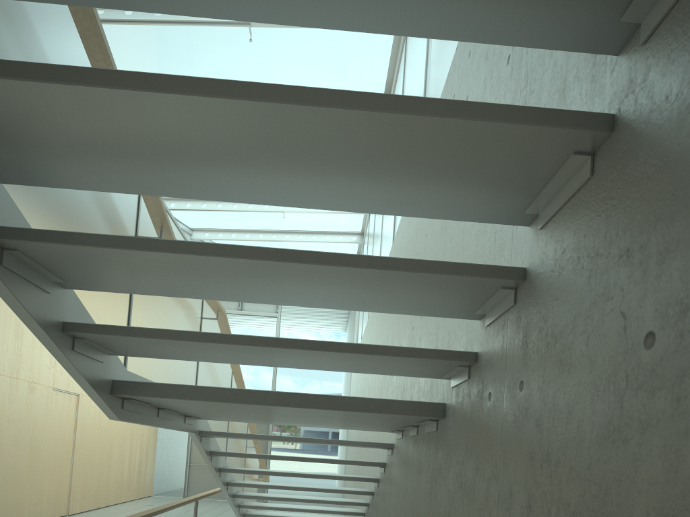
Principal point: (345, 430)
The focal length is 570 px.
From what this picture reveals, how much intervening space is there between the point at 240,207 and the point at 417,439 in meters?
9.26

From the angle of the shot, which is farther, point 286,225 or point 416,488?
point 286,225

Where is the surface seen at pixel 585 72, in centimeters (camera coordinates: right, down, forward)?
(55, -82, 132)

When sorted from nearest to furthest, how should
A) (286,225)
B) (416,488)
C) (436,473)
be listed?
(436,473) < (416,488) < (286,225)

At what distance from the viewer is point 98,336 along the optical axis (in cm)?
210

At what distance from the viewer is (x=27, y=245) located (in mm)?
1618

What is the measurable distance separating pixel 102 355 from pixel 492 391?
1618 millimetres

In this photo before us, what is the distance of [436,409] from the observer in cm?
262

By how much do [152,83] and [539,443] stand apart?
3.84 feet

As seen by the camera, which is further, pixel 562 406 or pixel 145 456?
pixel 145 456

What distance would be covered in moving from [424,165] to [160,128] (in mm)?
600

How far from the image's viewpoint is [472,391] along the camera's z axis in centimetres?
215

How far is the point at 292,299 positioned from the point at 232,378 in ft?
13.2

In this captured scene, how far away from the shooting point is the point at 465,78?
2.67 meters

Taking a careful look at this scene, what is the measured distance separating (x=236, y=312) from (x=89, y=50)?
12719 mm

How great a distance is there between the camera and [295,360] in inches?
92.3

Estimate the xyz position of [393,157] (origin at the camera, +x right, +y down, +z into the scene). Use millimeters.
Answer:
(110, -625, 1312)

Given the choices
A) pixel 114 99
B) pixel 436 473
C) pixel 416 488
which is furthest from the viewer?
pixel 416 488

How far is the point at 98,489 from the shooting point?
10709 mm

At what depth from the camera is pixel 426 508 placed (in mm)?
2925

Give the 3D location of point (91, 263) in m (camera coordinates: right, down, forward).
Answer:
(-0.77, -0.51, 1.75)

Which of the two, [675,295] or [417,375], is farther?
[417,375]

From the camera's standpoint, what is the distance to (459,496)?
7.36 ft
